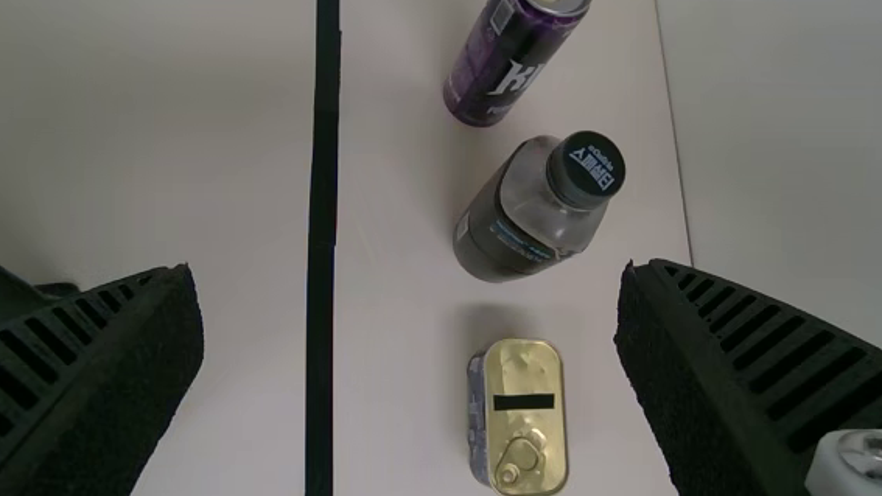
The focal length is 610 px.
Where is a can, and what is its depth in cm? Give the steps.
Location: (507, 48)
Edges: (480, 15), (552, 55)
Size in pixels = sqrt((552 - 480)^2 + (55 - 15)^2) = 82 px
Physical size ≈ 5.4 cm
Depth = focal length * physical size / size in pixels = 610 * 5.4 / 82 = 40.2 cm
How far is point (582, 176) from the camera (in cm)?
32.1
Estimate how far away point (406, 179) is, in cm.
47.0
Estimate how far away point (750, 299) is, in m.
0.092
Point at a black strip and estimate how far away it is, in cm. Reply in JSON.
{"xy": [324, 179], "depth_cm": 45.2}
